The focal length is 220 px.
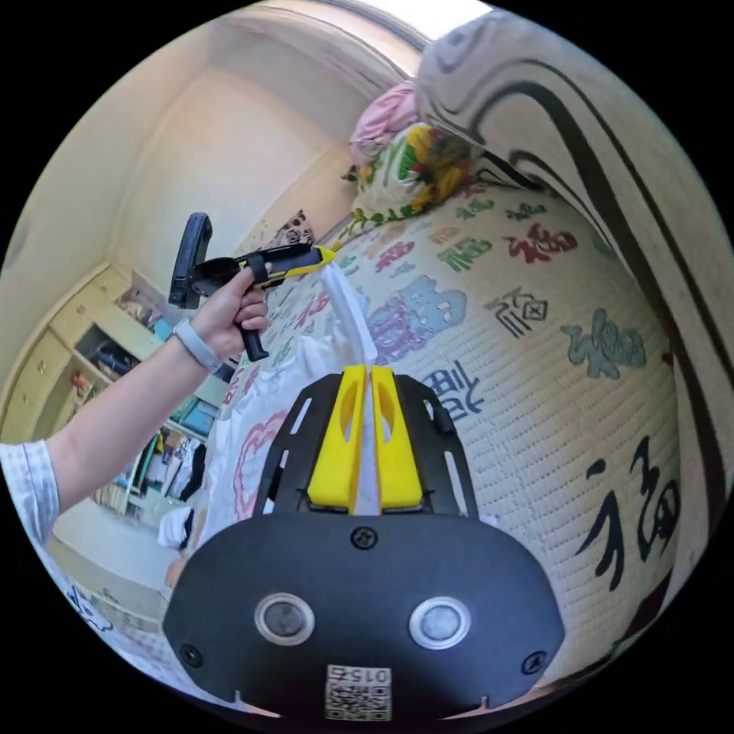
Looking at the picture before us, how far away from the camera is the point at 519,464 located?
0.129 m

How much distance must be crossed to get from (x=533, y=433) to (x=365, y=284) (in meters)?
0.457

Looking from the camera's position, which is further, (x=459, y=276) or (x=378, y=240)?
(x=378, y=240)

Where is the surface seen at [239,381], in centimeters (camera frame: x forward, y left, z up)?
(88.2, 56.4, -4.2)

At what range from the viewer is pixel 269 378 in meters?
0.556

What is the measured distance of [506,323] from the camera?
200 millimetres

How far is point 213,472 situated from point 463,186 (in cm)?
115.6

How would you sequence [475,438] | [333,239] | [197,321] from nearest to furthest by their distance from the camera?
1. [475,438]
2. [197,321]
3. [333,239]

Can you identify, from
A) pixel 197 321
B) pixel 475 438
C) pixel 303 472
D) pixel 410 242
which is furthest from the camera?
pixel 410 242

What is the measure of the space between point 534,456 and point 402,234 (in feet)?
2.036

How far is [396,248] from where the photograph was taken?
504 millimetres

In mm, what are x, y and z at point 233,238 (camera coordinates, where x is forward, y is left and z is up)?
(1595, 1240, 1264)

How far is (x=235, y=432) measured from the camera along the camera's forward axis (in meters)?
0.544

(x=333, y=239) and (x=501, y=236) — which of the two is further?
(x=333, y=239)

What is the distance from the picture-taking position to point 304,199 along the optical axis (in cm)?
138.4

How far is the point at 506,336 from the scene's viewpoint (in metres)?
0.193

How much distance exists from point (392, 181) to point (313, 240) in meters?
1.187

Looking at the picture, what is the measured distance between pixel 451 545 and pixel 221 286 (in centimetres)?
28.8

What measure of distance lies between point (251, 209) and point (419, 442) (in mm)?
2255

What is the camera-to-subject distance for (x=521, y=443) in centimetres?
13.6

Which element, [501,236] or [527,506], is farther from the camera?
[501,236]

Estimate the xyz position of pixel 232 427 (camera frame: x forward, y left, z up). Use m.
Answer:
(0.582, 0.409, -0.172)

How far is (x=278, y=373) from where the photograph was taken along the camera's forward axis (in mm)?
524
